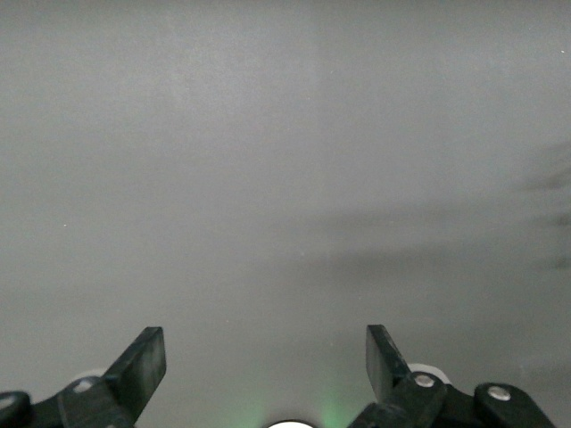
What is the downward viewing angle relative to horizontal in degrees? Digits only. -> 77
